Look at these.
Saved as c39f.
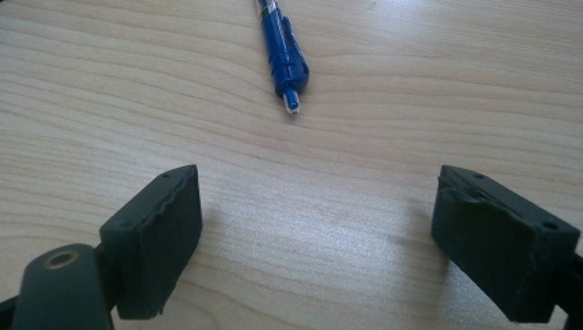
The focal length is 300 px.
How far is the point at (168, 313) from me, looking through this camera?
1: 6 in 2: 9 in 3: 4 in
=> 3
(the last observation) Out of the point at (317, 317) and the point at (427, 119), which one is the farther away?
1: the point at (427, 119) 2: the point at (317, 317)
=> 1
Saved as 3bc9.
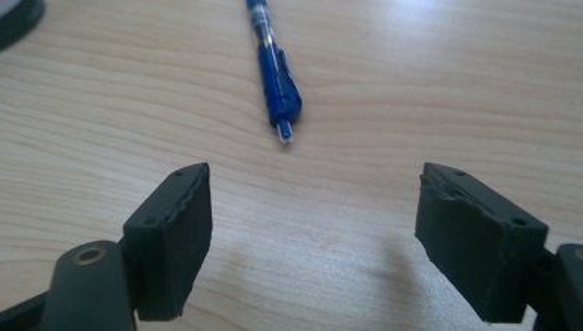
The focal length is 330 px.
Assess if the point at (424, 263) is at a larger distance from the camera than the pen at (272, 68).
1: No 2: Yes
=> 1
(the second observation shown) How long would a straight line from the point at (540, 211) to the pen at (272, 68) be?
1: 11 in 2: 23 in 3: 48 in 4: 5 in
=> 4
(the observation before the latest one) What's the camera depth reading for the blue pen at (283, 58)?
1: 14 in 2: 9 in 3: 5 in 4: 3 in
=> 3
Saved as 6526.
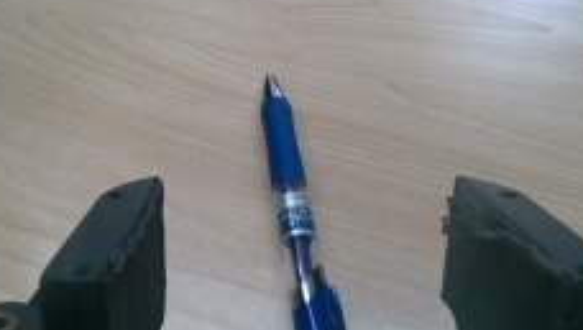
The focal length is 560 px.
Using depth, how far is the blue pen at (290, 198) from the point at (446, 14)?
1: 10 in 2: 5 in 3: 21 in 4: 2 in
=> 2
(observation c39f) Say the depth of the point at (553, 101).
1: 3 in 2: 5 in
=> 2
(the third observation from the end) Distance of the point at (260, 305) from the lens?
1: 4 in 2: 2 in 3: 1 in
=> 1
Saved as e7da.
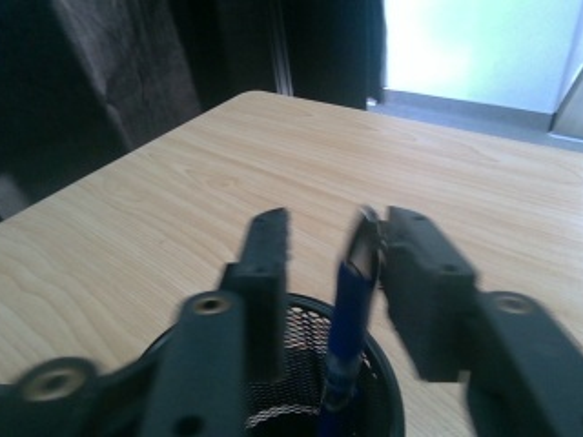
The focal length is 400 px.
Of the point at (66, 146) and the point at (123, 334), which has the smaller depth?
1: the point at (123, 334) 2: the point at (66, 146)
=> 1
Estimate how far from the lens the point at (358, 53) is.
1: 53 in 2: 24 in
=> 1
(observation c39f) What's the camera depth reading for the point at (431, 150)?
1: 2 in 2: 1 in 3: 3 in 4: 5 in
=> 4
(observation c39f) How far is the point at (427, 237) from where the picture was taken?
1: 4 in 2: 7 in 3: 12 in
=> 1
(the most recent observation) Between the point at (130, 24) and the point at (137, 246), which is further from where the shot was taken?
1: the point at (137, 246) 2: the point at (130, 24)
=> 2
